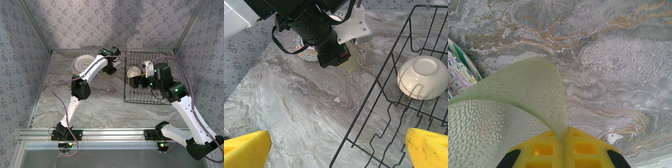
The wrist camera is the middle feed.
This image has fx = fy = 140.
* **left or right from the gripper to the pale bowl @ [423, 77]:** right
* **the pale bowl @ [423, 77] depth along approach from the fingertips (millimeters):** 206
